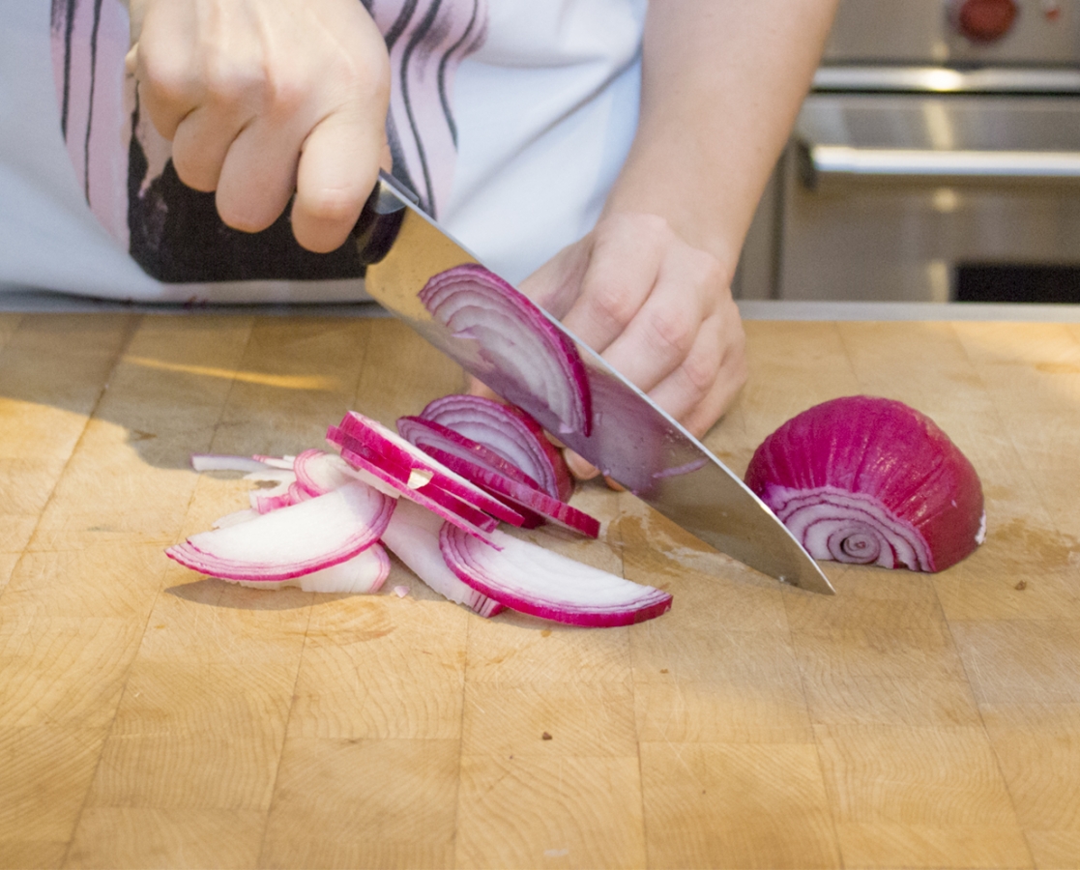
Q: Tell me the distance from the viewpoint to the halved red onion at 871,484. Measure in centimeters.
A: 58.0 cm.
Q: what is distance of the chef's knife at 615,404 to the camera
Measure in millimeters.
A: 586 mm.
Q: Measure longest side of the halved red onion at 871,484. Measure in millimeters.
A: 78 mm.
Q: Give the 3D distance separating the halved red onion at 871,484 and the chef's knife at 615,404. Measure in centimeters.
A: 8.7 cm.
